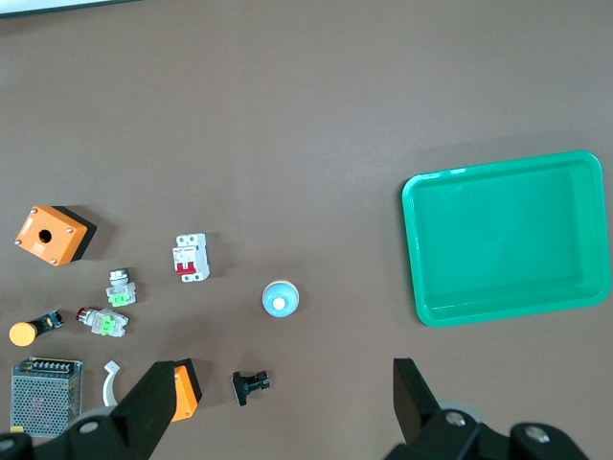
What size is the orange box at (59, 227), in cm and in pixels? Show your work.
True size ≈ 9.7 cm
Opposite edges: (42, 259), (69, 210)
Apparent size = √((69 - 42)² + (259 - 210)²) = 56 px
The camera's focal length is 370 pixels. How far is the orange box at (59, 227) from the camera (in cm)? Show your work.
Distance = focal length × true size / apparent size = 370 × 9.7 / 56 = 64.1 cm
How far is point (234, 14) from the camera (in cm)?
62.3
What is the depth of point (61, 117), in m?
0.641
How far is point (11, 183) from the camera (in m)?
0.651
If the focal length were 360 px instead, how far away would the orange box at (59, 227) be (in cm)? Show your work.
Distance = focal length × true size / apparent size = 360 × 9.7 / 56 = 62.4 cm
